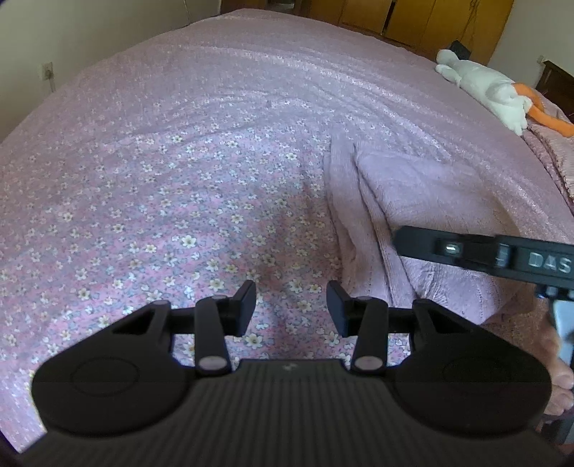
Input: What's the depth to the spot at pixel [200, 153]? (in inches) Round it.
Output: Somewhere near 11 in.
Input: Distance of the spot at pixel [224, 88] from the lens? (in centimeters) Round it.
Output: Around 38 cm.
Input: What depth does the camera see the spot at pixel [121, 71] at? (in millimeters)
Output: 382 mm.
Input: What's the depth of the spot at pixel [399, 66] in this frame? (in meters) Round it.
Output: The spot at pixel [399, 66] sits about 0.74 m away.
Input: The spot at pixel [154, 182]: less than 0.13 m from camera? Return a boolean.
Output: False
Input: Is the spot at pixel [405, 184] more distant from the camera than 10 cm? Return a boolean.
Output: True
